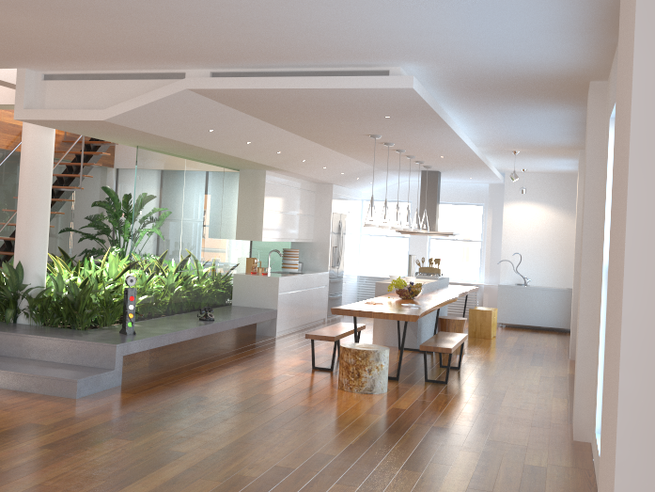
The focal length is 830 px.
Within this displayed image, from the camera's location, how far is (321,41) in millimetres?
5465

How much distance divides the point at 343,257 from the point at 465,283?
8.18 ft

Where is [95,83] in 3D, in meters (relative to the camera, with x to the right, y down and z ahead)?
(-1.96, -1.37, 6.87)

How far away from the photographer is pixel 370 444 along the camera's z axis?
5.89m

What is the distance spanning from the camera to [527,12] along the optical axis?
4.57 meters

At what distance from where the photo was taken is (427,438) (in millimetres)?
6175

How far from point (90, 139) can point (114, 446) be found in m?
6.91

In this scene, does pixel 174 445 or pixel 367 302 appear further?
pixel 367 302

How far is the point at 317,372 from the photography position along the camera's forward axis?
8754 millimetres

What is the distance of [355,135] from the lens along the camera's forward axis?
29.9 ft

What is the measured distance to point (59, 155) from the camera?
11294 mm

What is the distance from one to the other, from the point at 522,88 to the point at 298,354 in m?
4.44

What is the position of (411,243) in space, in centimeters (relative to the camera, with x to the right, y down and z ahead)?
(159, -6, 1606)

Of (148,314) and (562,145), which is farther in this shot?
(562,145)

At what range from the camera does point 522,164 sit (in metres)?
13.3

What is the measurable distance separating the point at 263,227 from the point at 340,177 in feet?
7.33

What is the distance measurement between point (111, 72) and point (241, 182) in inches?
188

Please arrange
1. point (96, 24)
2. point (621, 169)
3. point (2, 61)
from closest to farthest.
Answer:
point (621, 169)
point (96, 24)
point (2, 61)

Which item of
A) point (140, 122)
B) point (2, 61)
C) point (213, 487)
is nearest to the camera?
point (213, 487)

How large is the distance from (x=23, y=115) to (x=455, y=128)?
4.13m

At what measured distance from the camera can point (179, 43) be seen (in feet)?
18.7

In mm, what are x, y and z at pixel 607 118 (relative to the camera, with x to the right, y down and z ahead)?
(2022, -928, 6149)

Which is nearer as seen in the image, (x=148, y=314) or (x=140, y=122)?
(x=140, y=122)
